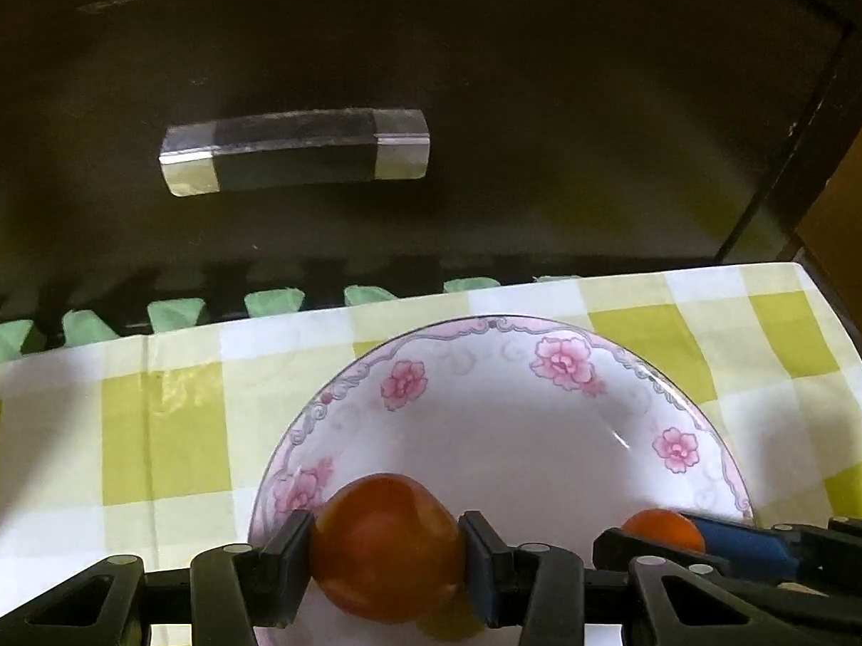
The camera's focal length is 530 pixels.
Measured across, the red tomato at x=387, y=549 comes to 3.9 cm.
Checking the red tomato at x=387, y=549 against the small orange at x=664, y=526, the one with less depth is the red tomato.
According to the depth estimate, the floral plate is 20.4 cm from the camera.
